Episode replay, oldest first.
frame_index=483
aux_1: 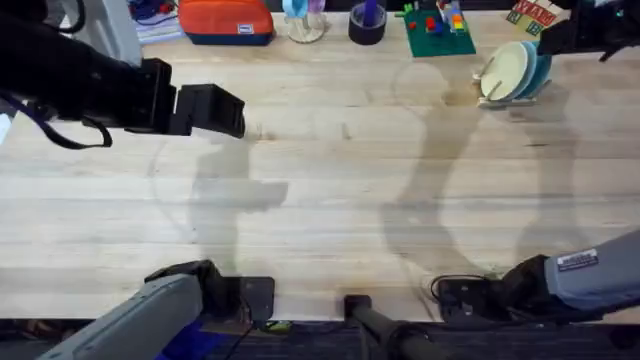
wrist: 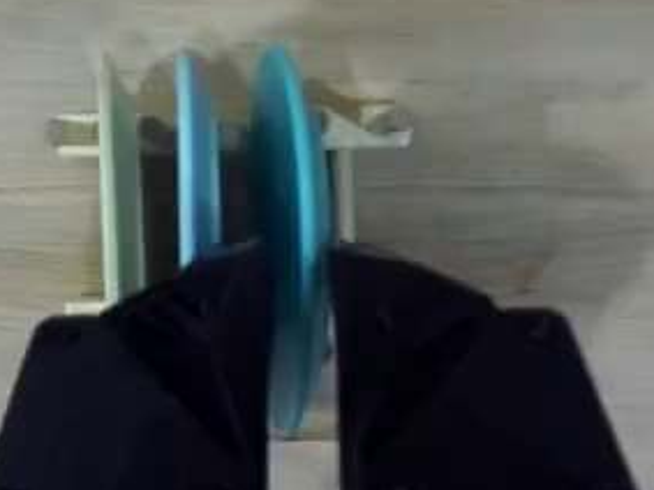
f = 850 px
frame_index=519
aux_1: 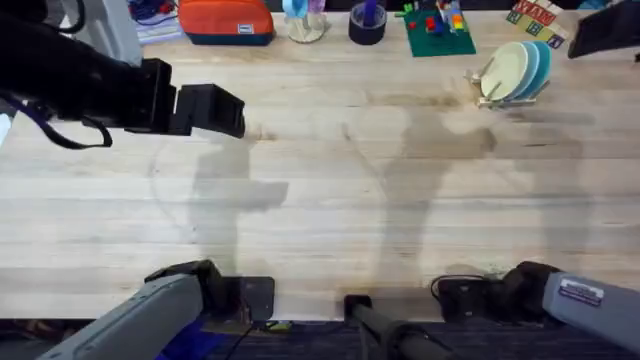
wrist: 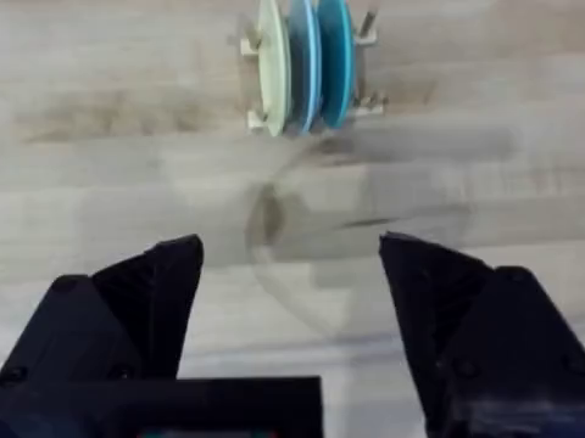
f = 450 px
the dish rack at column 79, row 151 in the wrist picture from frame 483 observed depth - 11.6 inches
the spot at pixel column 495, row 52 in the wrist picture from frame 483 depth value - 12.6 inches
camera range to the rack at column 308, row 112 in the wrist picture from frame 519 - 13.4 inches
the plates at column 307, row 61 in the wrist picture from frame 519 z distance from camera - 12.6 inches
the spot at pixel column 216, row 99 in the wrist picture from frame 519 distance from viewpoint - 16.9 inches
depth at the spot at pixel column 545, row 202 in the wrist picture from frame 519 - 17.2 inches
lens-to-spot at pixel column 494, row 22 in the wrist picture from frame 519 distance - 16.8 inches
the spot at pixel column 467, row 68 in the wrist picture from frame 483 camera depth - 12.6 inches
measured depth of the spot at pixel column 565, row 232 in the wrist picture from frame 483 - 13.0 inches
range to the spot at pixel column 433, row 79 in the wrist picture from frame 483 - 12.6 inches
